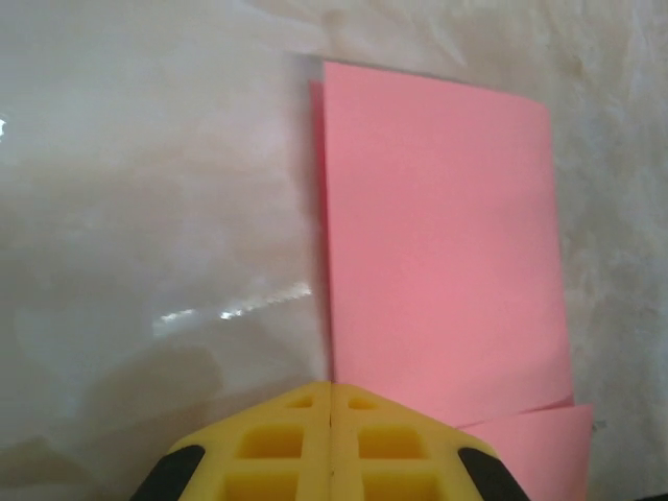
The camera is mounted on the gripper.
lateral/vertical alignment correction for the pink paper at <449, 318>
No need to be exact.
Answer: right: 4 cm, up: 0 cm
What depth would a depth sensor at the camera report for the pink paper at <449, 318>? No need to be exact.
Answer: 12 cm
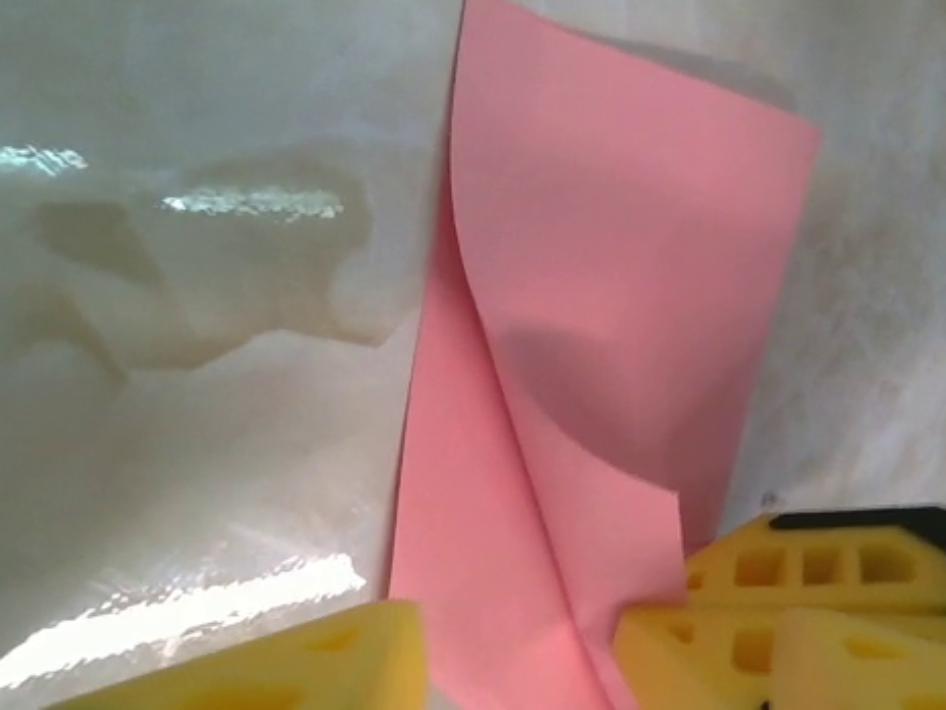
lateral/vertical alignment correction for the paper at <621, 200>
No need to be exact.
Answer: right: 0 cm, up: 3 cm
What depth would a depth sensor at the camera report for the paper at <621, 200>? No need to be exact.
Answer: 15 cm
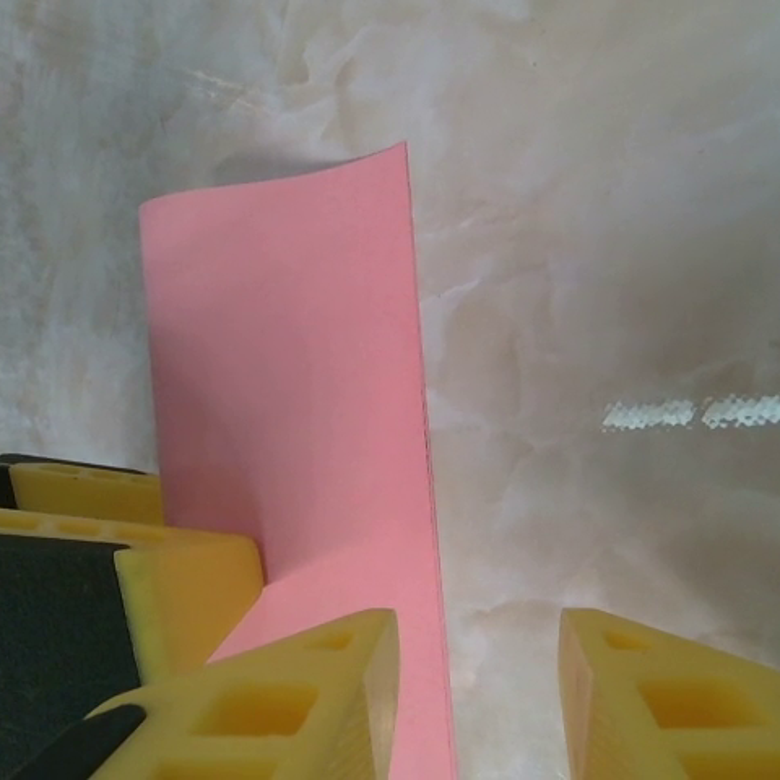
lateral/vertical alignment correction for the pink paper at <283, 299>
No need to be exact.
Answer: left: 5 cm, up: 3 cm
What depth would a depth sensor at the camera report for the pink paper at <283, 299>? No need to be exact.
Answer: 16 cm
